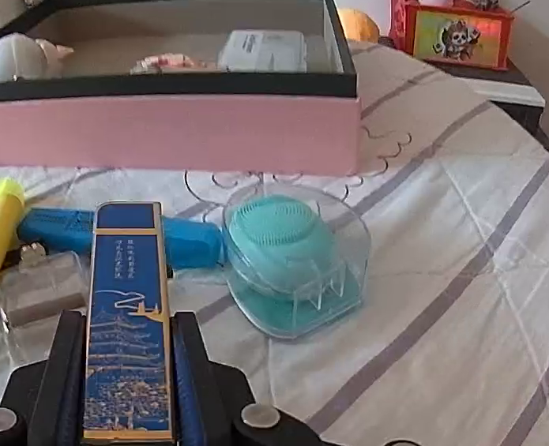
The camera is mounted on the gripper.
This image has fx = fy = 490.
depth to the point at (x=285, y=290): 0.178 m.
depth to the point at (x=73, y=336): 0.094 m.
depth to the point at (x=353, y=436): 0.154 m.
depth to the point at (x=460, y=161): 0.284 m.
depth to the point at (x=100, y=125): 0.262 m.
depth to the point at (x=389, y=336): 0.187 m.
